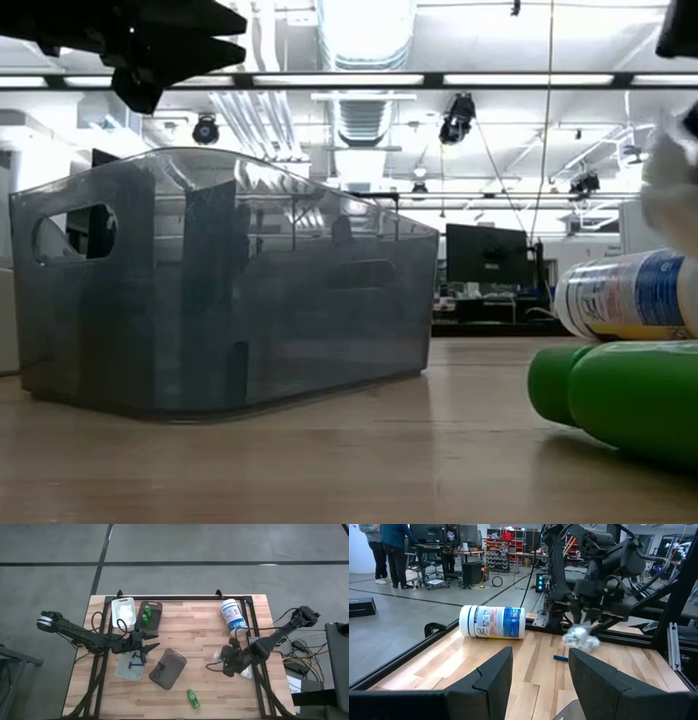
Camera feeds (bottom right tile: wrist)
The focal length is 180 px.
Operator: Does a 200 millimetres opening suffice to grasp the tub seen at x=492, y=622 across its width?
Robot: Yes
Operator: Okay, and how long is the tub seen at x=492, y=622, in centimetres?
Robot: 20.5 centimetres
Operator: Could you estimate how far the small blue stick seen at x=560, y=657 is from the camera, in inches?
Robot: 20.4 inches
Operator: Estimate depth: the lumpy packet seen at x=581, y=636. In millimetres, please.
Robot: 403 millimetres
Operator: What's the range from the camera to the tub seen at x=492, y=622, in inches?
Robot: 21.9 inches
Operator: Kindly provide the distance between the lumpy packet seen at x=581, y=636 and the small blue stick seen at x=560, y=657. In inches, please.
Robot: 5.4 inches
